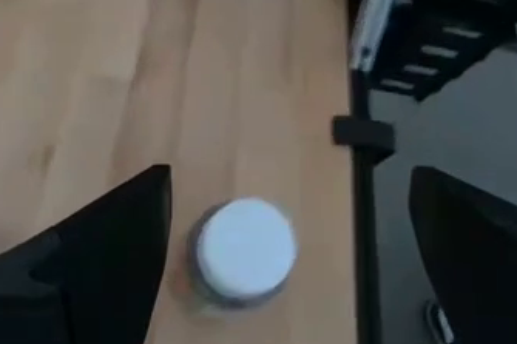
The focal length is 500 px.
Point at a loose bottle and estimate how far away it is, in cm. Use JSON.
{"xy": [244, 250], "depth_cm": 26.4}
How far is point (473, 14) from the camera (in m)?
0.560
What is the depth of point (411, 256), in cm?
132.0
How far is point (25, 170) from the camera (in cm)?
36.2
